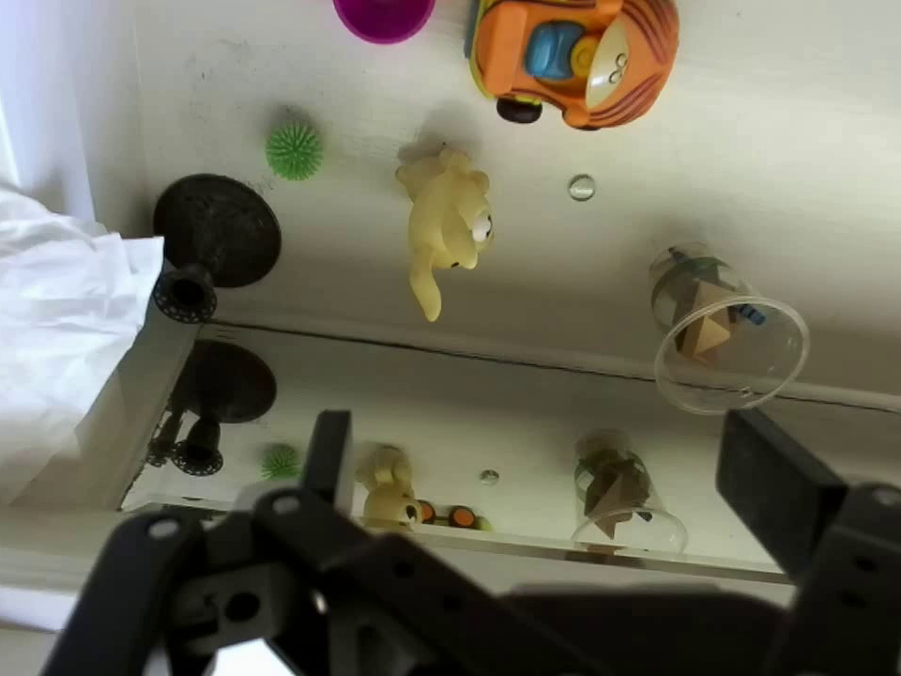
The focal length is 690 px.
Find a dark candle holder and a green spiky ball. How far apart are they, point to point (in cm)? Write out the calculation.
Dark candle holder: pixel (224, 391), depth ~ 60.8 cm
Green spiky ball: pixel (296, 146), depth ~ 45.6 cm
Gap in the image plane ~ 19.4 cm
Depth gap = 60.8 - 45.6 = 15.2 cm
Straight-line distance = sqrt(gap in the image plane**2 + depth gap**2) = sqrt(19.4**2 + 15.2**2) = 24.6 cm
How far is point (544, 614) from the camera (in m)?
0.09
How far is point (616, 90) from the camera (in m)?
0.39
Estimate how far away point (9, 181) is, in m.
0.27
